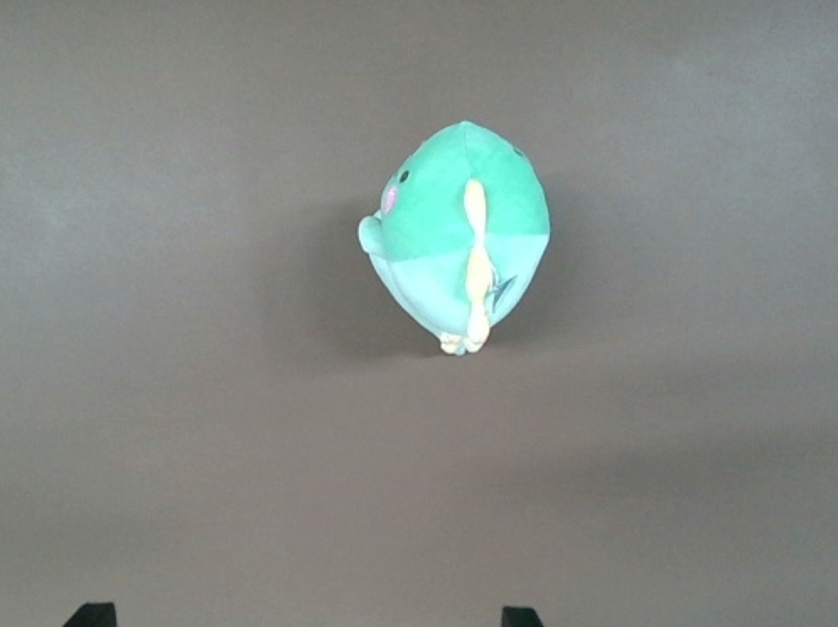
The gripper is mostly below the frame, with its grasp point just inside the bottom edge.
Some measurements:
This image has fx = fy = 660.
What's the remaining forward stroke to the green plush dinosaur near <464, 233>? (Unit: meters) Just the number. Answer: 0.219
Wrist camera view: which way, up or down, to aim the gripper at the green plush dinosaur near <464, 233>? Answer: up
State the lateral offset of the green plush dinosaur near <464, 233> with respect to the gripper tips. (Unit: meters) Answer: right by 0.073
